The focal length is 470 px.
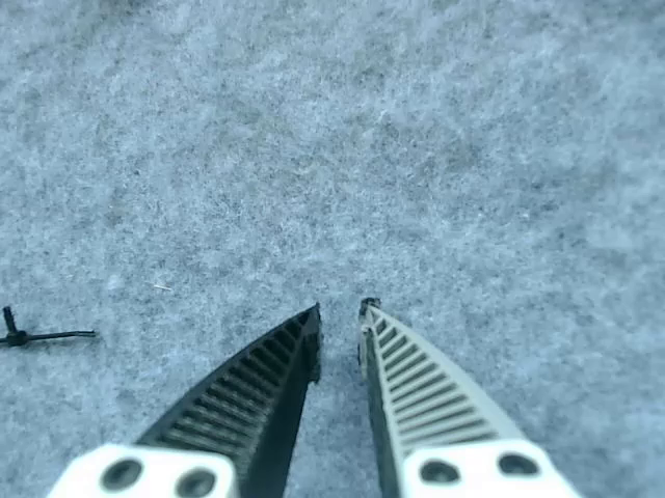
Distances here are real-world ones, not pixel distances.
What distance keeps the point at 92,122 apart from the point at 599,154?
0.505 feet

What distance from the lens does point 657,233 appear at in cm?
11.1

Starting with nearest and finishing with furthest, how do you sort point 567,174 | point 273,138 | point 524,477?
point 524,477 < point 567,174 < point 273,138

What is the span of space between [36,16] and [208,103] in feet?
0.264

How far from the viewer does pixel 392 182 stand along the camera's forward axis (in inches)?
5.12

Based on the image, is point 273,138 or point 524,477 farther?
point 273,138

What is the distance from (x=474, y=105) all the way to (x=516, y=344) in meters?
0.063

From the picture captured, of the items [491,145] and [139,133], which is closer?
[491,145]

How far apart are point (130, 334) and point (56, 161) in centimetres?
6.6

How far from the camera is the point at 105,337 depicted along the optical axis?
0.515 ft

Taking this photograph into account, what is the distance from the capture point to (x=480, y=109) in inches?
4.87

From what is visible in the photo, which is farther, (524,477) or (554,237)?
(554,237)

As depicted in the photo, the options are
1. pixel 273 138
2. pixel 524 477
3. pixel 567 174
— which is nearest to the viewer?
pixel 524 477

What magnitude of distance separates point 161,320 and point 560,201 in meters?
0.121

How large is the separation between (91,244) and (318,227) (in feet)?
0.264

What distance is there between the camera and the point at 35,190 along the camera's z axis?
0.546 feet

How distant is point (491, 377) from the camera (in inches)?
4.79

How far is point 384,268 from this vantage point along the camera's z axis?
130 mm

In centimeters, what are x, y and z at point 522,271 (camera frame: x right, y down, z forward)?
(4.9, 0.6, 12.0)

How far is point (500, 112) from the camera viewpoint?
12.2cm

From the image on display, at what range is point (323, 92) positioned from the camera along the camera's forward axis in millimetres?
136

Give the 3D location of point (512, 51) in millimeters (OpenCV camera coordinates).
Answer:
(47, -51, 122)

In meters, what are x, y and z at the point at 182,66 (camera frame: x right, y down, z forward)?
(-0.047, -0.058, 0.150)
